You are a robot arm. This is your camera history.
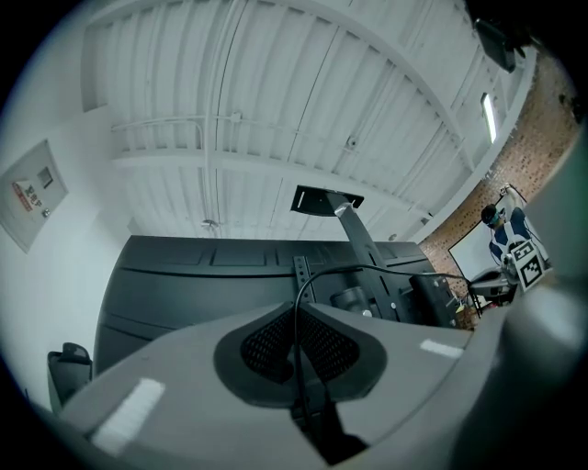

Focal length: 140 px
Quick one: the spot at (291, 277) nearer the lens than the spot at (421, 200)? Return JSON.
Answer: {"result": true}
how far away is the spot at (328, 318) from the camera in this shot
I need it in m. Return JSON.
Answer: {"result_m": 0.079}
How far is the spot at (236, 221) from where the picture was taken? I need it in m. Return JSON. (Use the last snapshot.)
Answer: {"result_m": 1.901}
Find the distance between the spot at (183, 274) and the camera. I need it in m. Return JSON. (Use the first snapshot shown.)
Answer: {"result_m": 0.246}
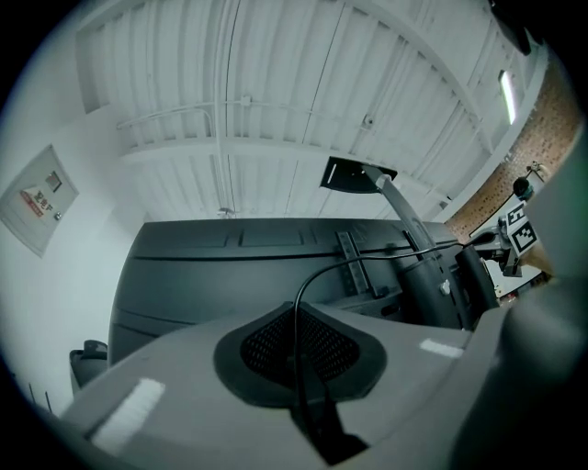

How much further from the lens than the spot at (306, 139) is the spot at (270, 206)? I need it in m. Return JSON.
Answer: {"result_m": 0.695}
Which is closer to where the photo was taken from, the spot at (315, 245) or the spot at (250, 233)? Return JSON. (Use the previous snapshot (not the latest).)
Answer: {"result": "spot at (315, 245)"}
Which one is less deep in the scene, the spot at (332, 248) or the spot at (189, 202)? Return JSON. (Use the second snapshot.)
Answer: {"result": "spot at (332, 248)"}
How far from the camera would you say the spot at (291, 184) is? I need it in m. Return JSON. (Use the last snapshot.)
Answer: {"result_m": 1.661}
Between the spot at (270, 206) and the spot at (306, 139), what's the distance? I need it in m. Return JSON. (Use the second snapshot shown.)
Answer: {"result_m": 0.989}
